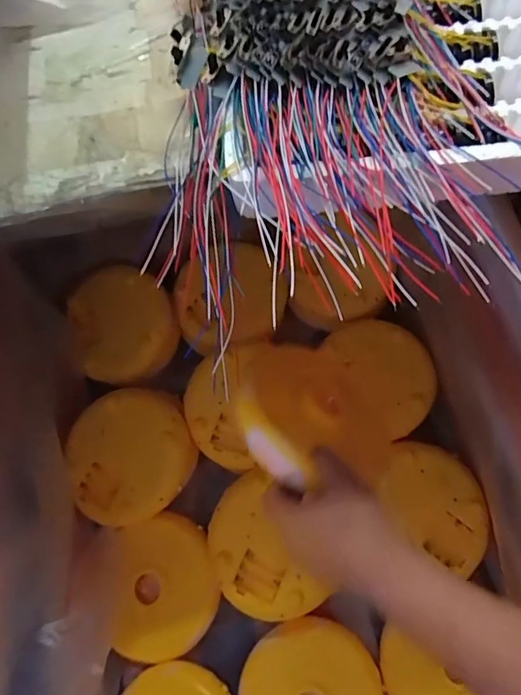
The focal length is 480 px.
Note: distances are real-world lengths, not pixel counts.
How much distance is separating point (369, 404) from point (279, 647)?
0.35m

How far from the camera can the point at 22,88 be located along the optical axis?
33.4 centimetres

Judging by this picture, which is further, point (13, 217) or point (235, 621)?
point (235, 621)

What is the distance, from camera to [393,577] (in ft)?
1.15

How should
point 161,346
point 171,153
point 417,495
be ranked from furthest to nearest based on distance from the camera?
point 161,346
point 417,495
point 171,153

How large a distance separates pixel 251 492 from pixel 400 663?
302mm

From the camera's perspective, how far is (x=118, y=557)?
2.378 feet

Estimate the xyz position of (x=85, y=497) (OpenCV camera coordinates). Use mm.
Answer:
(-239, 205, 737)

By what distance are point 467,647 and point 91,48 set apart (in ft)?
1.55

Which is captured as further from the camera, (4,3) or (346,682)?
(346,682)

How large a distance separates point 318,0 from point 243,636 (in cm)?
74.4

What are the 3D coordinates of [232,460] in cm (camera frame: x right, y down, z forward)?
(-3.3, 15.7, 72.9)

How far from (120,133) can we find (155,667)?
2.255 feet

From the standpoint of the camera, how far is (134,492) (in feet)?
2.28

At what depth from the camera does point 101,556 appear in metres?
0.71

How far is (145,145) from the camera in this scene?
307 millimetres

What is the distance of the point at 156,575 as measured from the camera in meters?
0.72

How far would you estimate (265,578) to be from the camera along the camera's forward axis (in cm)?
66.0

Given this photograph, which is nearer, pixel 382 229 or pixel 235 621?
pixel 382 229

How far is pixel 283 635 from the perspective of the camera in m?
0.70

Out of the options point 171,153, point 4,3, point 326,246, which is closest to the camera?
point 326,246

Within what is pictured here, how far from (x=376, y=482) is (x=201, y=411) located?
27.0cm

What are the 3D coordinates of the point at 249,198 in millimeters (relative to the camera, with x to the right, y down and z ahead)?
(-3, -77, 236)
